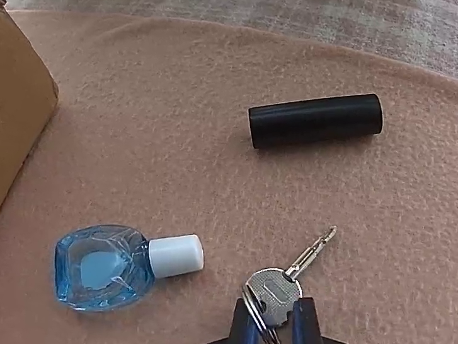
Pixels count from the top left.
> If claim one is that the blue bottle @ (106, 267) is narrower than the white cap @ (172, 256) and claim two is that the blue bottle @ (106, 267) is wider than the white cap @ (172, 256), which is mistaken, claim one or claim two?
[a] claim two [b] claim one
b
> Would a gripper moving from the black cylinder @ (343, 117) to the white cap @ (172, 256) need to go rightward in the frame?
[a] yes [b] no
b
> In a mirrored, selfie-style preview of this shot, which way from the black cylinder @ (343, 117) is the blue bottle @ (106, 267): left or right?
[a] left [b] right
b
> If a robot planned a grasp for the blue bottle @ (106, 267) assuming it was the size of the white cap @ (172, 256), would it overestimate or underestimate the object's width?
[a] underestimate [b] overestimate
a
